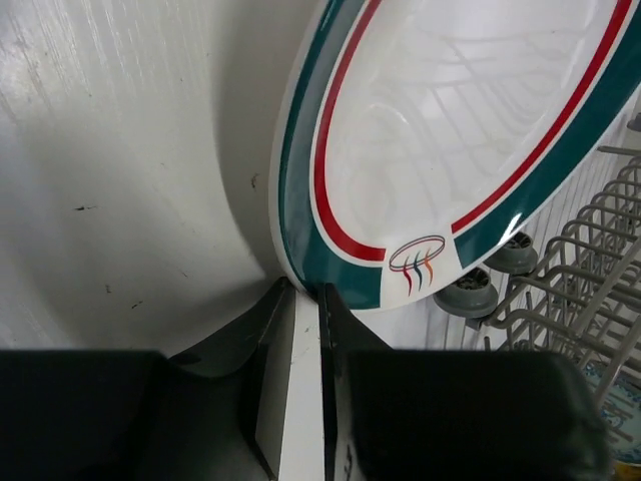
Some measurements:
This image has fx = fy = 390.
can u tell if the white teal-rimmed plate @ (437, 119) is left or right of gripper
A. right
B. left
Answer: A. right
Forward gap along the gripper's pointing direction between gripper tips and the dish rack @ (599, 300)?
A. 7 mm
B. 25 mm
C. 13 mm
D. 3 mm
Answer: B. 25 mm
left or right to line up w/ the dish rack?
A. right
B. left
Answer: A. right
If we only count the gripper's forward direction, how far is the white teal-rimmed plate @ (437, 119) from the fingertips?
A. 113 mm
B. 67 mm
C. 40 mm
D. 24 mm
Answer: B. 67 mm
